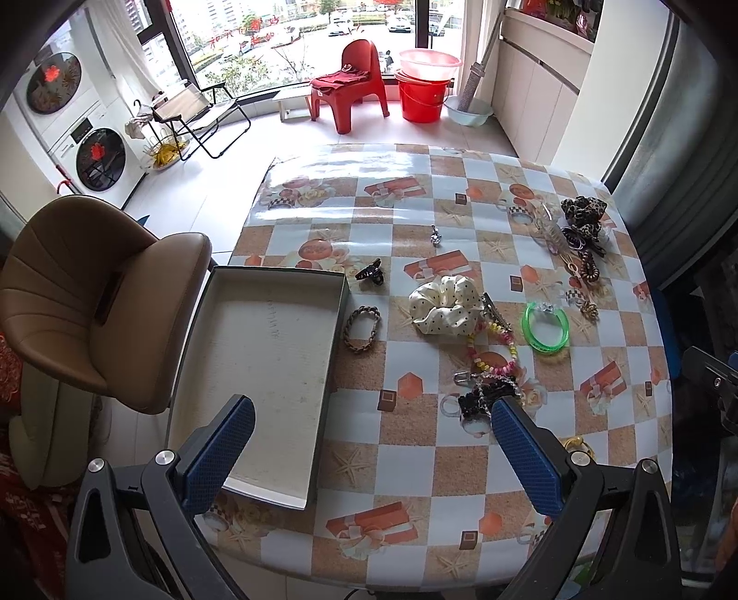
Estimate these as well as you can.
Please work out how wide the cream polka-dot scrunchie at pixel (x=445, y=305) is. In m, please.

I'd estimate 0.098m.

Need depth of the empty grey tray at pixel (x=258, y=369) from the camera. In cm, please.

Its depth is about 34.7cm.

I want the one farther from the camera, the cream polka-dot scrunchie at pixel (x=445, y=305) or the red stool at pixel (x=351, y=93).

The farther one is the red stool.

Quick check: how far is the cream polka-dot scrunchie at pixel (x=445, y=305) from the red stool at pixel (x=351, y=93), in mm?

roughly 1571mm

